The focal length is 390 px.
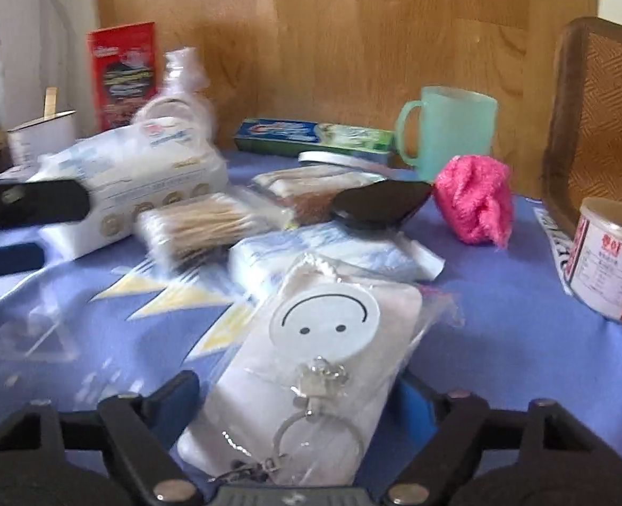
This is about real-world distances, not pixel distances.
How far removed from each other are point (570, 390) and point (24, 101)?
0.872m

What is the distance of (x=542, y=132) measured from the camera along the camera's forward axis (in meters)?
0.398

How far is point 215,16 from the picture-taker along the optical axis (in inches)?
19.27

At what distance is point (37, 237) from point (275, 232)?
20.7 centimetres

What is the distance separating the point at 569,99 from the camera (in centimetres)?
35.2

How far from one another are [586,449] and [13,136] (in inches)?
21.28

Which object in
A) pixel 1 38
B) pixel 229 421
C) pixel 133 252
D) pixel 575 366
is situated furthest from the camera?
pixel 1 38

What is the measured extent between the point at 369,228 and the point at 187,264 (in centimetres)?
11.5

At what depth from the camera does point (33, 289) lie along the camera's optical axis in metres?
0.213

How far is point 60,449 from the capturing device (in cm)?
5.8

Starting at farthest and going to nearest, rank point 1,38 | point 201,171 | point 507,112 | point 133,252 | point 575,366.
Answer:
1. point 1,38
2. point 507,112
3. point 201,171
4. point 133,252
5. point 575,366

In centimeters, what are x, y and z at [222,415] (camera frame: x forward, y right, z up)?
(11.5, -2.8, -5.1)

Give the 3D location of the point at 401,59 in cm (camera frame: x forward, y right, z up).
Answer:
(43.8, 11.2, 23.8)

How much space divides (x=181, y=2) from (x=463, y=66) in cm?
41.0

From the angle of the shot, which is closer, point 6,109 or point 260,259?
point 260,259

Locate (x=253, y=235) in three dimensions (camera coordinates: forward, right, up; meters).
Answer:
(0.255, -0.037, 0.011)

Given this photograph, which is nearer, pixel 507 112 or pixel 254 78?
pixel 507 112

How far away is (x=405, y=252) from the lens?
0.233m

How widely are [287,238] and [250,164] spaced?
221 millimetres

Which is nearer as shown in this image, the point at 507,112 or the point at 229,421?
the point at 229,421

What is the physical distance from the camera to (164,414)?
0.313 ft

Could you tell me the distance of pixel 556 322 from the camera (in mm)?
189

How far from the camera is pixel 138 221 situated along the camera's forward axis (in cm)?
25.9
